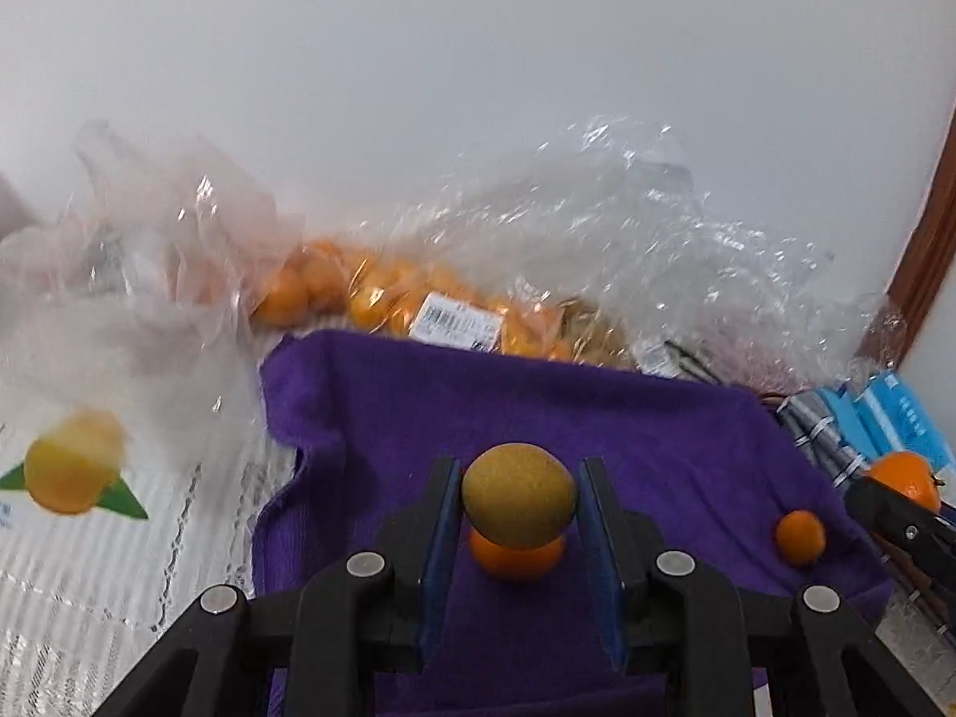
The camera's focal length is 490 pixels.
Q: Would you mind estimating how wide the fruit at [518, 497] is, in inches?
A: Something like 1.1 in.
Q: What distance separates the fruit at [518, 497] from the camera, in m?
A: Depth: 0.108 m.
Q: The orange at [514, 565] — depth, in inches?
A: Approximately 7.5 in.
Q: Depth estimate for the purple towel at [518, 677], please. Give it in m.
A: Estimated at 0.161 m.
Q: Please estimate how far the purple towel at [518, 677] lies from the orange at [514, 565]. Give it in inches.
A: Approximately 1.9 in.
